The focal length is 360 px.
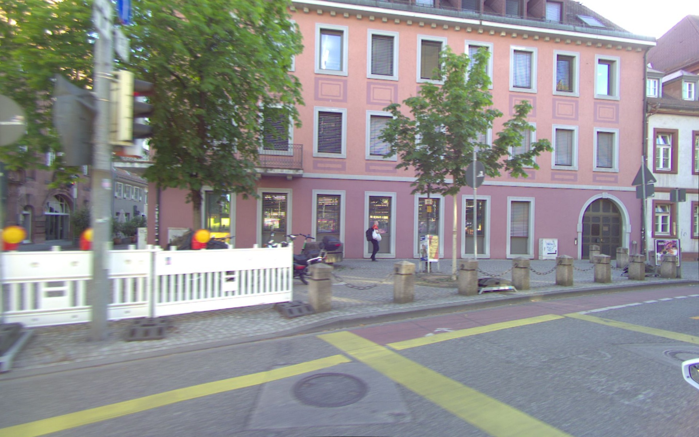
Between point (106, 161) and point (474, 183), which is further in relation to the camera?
point (474, 183)

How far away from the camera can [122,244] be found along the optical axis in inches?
195

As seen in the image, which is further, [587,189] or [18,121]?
[587,189]

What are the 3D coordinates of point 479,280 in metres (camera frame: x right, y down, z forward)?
(2.85, 1.27, 8.01)

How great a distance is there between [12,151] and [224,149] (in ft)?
12.9

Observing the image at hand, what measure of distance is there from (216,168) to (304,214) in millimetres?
7638

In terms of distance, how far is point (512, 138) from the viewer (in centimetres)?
891

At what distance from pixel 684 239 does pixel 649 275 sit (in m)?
12.3

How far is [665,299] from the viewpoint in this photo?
772 cm

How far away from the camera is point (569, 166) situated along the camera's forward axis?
18.4 m

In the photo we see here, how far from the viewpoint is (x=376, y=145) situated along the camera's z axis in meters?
16.7

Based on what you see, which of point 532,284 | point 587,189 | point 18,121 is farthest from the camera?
point 587,189

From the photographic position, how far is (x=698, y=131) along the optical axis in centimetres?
1967

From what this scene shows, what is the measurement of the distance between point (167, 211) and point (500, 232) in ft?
50.4

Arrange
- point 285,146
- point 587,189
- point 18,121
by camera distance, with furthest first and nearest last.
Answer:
point 587,189 > point 285,146 > point 18,121

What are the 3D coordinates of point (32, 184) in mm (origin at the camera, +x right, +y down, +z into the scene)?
(-21780, -2401, 24408)

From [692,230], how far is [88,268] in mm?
26959

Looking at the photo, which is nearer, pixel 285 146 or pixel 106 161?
pixel 106 161

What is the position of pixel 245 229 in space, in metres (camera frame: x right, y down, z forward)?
(-4.64, 0.33, 15.56)

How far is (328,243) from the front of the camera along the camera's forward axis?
8949 millimetres

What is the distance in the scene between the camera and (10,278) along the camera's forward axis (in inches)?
173

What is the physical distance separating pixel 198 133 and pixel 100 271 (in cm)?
511

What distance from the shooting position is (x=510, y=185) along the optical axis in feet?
58.4
